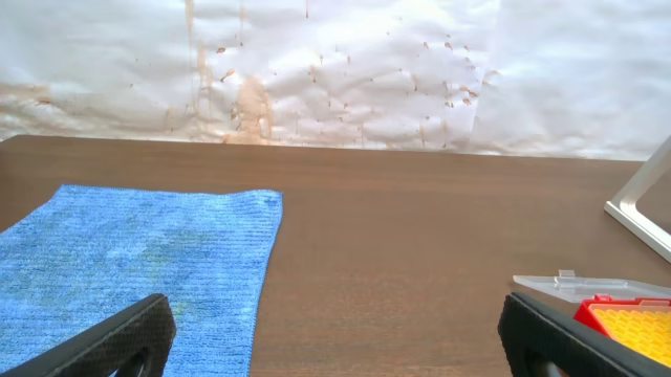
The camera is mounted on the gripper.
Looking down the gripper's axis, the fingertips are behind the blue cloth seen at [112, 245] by 20.8 centimetres.
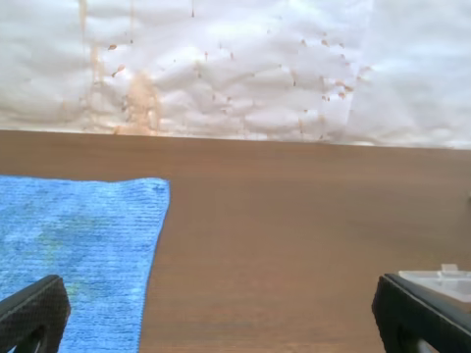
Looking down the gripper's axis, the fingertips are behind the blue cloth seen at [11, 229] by 20.8 centimetres.
